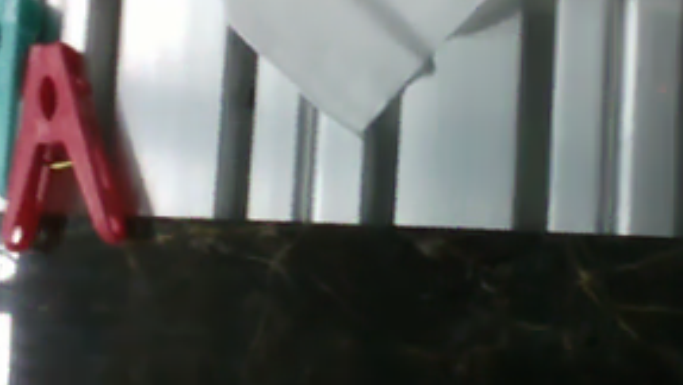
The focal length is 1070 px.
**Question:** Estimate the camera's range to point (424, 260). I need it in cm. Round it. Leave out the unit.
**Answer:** 28

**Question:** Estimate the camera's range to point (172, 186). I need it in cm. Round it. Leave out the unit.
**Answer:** 29

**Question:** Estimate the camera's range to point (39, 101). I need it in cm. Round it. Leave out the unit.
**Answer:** 29

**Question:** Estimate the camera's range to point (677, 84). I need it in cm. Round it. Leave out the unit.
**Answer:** 27

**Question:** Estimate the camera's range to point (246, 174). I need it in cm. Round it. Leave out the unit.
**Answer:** 29

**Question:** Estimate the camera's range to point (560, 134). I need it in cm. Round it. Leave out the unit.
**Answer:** 27

